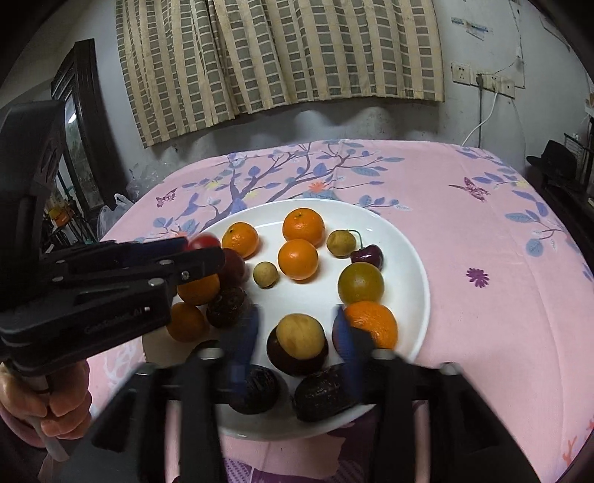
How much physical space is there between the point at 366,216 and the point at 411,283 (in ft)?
0.312

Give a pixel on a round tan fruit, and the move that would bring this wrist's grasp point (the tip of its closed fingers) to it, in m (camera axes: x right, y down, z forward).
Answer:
[300, 336], offset (0.000, 0.008, -0.011)

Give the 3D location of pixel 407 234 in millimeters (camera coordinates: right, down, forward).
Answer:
(125, -21, 241)

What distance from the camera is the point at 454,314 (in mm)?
157

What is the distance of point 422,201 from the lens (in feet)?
0.926

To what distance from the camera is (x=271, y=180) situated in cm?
39.0

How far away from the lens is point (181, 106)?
0.823 m

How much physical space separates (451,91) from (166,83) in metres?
1.255

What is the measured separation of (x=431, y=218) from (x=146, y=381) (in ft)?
1.010

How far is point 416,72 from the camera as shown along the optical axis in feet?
1.707

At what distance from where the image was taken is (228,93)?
0.662 m

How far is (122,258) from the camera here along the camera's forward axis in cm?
12.4

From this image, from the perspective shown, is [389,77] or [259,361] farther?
[389,77]

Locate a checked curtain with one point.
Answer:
(278, 55)

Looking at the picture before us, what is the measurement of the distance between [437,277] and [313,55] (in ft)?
2.651

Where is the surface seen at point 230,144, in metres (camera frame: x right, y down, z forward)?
(-0.322, -0.516, 0.968)

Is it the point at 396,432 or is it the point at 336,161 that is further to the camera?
the point at 336,161

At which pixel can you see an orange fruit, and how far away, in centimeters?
[375, 323], 13.0 centimeters

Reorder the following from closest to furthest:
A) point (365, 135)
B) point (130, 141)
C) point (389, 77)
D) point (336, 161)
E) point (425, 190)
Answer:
point (425, 190) → point (336, 161) → point (389, 77) → point (365, 135) → point (130, 141)

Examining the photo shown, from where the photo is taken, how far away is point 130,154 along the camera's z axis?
42.97 inches
